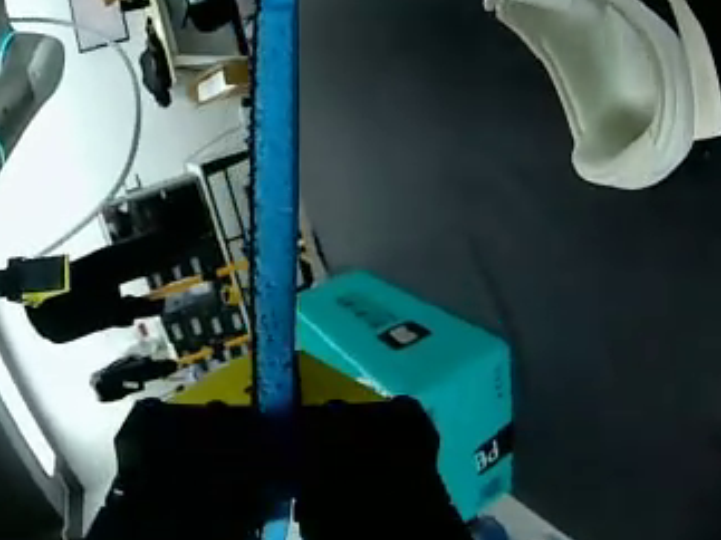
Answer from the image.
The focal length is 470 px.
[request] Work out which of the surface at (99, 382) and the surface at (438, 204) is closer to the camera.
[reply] the surface at (438, 204)
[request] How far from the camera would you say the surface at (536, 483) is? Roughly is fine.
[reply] about 59 cm
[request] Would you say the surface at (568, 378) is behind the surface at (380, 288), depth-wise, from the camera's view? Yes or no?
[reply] no
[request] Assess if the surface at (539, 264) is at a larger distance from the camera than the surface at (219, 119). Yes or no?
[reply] no
